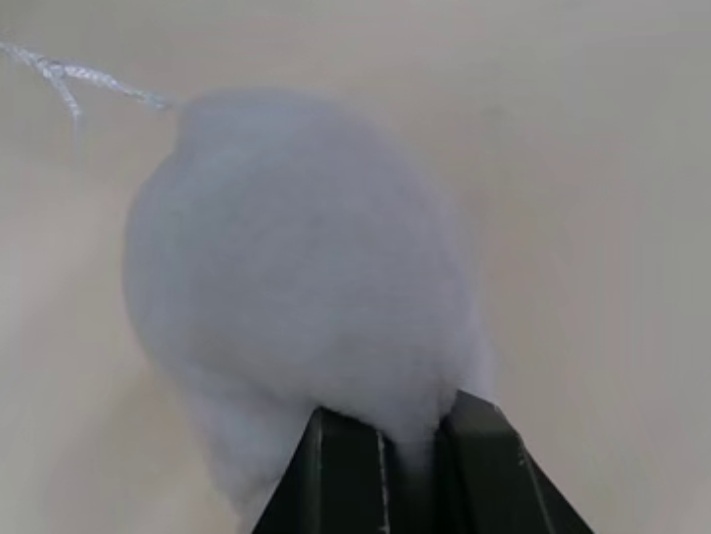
(1) Which is nearer to us in this shot, the spot at pixel (x=461, y=483) or the spot at pixel (x=71, y=399)?
A) the spot at pixel (x=71, y=399) B) the spot at pixel (x=461, y=483)
Solution: B
(2) distance camera the spot at pixel (x=351, y=432)
A) 10.8 cm B) 7.2 cm C) 16.2 cm
Solution: B
(3) checking depth order, the spot at pixel (x=518, y=77) or the spot at pixel (x=424, y=385) nearer the camera?
A) the spot at pixel (x=518, y=77) B) the spot at pixel (x=424, y=385)
Solution: B
